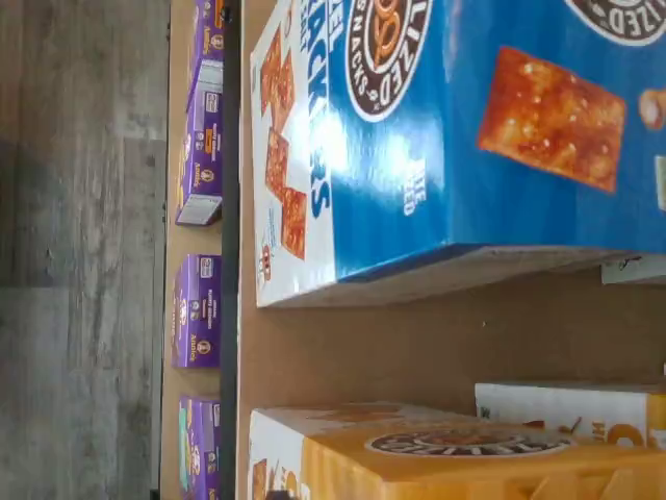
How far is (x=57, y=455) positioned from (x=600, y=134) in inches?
38.29

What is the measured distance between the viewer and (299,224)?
0.249 m

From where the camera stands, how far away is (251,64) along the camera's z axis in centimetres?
34.6

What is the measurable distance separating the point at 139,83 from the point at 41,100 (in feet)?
0.508

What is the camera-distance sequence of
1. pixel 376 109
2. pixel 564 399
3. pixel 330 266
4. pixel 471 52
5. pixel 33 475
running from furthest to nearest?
pixel 33 475 → pixel 564 399 → pixel 330 266 → pixel 376 109 → pixel 471 52

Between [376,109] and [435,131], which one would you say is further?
[376,109]

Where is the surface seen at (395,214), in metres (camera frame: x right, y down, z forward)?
(0.014, -0.012, 0.163)

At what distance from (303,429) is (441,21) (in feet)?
0.482

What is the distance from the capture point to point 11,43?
0.997 m

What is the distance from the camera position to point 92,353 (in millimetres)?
967

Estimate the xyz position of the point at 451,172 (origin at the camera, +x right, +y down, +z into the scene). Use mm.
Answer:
(24, -19, 137)

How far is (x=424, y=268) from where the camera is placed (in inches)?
6.82

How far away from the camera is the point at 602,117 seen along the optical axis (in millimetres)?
144

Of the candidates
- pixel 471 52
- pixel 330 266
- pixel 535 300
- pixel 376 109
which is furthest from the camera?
pixel 535 300

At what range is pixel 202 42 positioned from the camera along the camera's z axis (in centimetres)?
82.1

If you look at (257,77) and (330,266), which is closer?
(330,266)

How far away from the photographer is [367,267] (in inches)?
7.08

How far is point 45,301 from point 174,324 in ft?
0.740

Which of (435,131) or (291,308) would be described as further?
(291,308)

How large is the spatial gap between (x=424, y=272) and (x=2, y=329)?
91.6cm

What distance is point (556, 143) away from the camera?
14.0 cm

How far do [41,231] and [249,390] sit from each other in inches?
30.48

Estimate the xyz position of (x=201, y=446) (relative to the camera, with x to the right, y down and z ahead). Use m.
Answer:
(-0.167, 0.220, 0.749)
